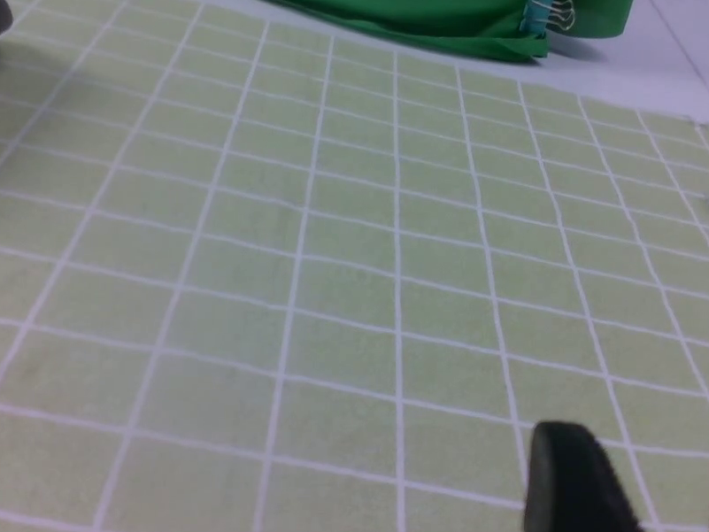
Could you tell me how far apart the point at (654, 497) and the point at (224, 520) really are? -> ~5.9 inches
Depth estimate for the point at (700, 96), please. -> ~22.9 inches
How far is the point at (654, 497) from where the picture was taken? -> ~10.9 inches
Work out how much farther the point at (649, 38) lies from the camera than the point at (450, 128) does. -> ~7.9 inches
Work out how far the point at (307, 403) is from the point at (649, 38). -> ~20.3 inches
How distant is the point at (239, 410) from the point at (450, 128)? -> ~9.6 inches
